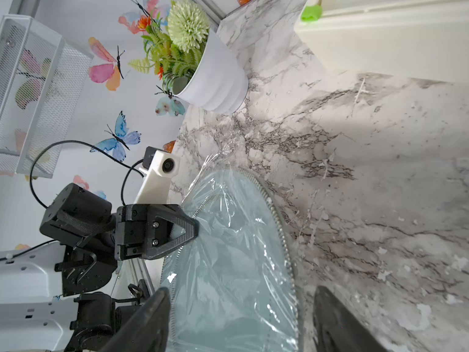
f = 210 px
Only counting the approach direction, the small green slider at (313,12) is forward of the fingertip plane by 20 centimeters.
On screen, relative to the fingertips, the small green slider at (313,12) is higher.
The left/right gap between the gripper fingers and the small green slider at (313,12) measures 8 centimeters to the right.
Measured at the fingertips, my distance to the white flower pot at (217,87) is 35 centimeters.
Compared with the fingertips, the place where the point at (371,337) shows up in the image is lower.
